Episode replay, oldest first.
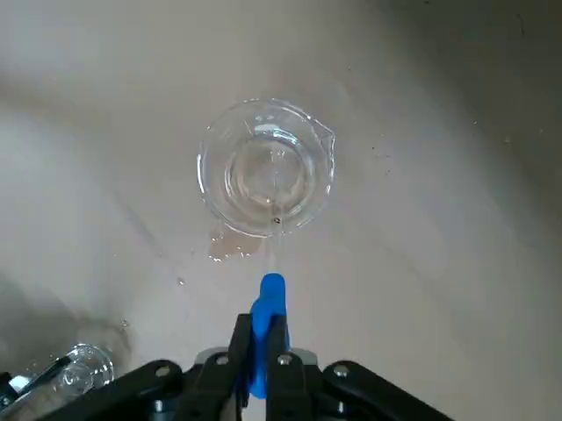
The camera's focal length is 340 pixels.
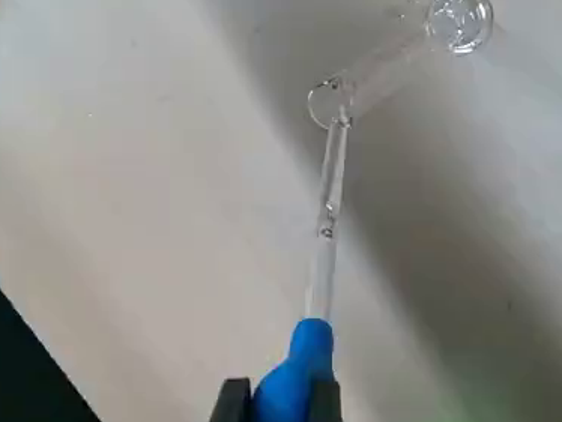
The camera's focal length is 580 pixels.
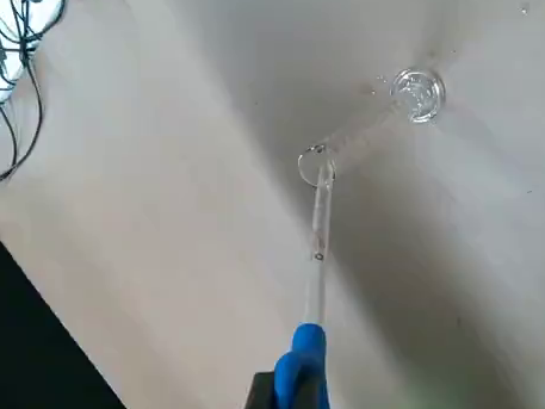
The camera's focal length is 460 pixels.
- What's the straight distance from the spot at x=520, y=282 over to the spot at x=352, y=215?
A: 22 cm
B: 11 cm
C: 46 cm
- A
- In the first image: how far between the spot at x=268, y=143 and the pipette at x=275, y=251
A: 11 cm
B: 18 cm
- A
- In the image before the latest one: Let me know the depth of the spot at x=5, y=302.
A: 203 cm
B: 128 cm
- B
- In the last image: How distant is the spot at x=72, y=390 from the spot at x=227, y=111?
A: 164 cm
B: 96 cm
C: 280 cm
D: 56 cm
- B
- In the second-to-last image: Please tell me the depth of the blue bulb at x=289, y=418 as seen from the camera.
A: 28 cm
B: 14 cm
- B
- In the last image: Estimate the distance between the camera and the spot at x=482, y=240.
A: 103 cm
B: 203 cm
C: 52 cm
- C
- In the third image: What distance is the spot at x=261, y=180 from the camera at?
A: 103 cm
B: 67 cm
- B
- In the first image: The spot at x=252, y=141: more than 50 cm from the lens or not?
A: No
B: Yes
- A
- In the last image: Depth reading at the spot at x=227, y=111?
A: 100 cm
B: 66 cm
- B
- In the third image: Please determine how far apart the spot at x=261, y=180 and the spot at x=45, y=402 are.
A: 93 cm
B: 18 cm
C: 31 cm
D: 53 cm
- A
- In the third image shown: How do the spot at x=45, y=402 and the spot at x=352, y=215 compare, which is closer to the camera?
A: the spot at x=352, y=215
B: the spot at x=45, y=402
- A
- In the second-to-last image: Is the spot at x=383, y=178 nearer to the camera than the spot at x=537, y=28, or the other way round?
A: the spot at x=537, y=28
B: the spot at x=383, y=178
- A
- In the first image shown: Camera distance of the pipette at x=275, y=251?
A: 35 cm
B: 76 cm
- A
